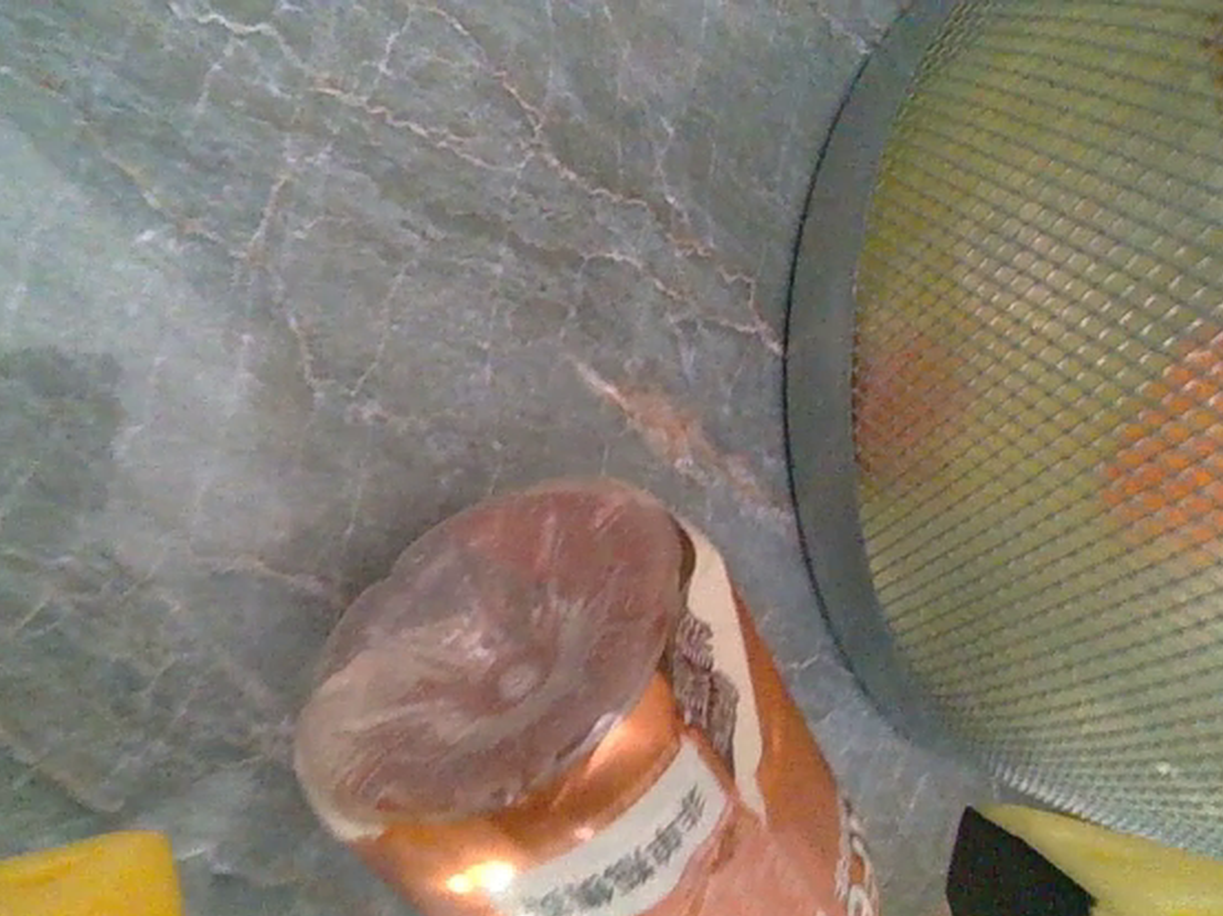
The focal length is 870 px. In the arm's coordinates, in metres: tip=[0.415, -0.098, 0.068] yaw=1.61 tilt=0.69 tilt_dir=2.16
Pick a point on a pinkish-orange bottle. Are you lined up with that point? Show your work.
Pinkish-orange bottle: pixel (586, 773)
Spot straight below the gripper: (561, 853)
Gap right in the picture: about -0.002 m
Gap up in the picture: about 0.011 m
Picture right, in the arm's axes = (cos(yaw), sin(yaw)) = (cos(1.61), sin(1.61)) = (-0.039, 0.999)
Picture up, in the arm's axes = (-sin(yaw), cos(yaw)) = (-0.999, -0.039)
Move = gap right * picture right + gap up * picture up = -0.002 * (-0.039, 0.999) + 0.011 * (-0.999, -0.039) = (-0.011, -0.002) m
Goal = tip + move = (0.415, -0.098) + (-0.011, -0.002) = (0.404, -0.100) m
Length of the move = sqrt((-0.011)^2 + (-0.002)^2) = 0.011 m
Lined up (within 0.02 m)? 0.011 < 0.02, so yes
